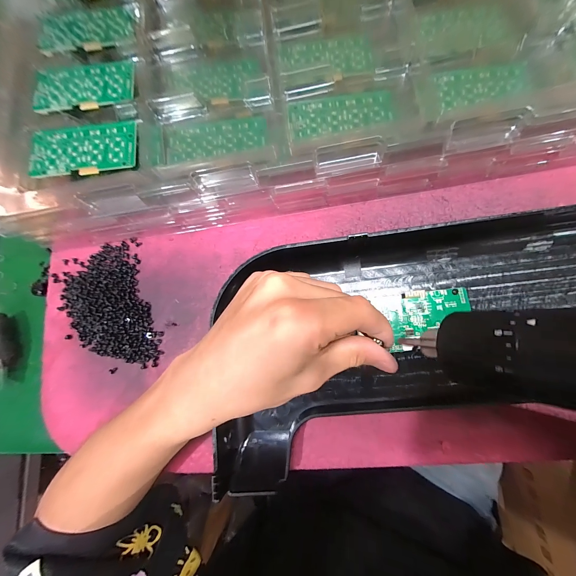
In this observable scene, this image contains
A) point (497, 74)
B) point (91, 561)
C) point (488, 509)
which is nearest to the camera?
point (91, 561)

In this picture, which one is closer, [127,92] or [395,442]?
[395,442]

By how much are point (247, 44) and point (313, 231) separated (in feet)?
0.668

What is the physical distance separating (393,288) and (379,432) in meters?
0.122

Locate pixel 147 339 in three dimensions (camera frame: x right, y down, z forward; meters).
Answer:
(-0.137, 0.050, 0.252)

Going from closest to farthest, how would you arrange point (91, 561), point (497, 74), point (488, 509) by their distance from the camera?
point (91, 561) → point (497, 74) → point (488, 509)

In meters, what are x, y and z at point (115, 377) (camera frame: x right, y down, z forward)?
(-0.168, 0.087, 0.253)

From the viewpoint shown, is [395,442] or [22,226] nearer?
[395,442]

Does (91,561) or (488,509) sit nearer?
(91,561)

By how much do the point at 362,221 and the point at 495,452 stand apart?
0.220m

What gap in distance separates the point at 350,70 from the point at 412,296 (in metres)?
0.219

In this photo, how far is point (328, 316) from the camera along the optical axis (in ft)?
0.402

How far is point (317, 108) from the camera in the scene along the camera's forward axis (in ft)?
0.773

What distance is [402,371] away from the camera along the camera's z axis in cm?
22.2

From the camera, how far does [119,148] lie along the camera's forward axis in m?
0.230

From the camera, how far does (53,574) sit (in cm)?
17.9

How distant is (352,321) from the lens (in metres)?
0.132

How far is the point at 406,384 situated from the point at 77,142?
1.176ft

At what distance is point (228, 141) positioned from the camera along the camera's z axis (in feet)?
0.798

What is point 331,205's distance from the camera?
0.850 ft

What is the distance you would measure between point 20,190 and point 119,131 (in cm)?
10.3

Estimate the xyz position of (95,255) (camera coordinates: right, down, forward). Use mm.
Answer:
(-204, -35, 274)

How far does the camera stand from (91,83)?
0.244 meters
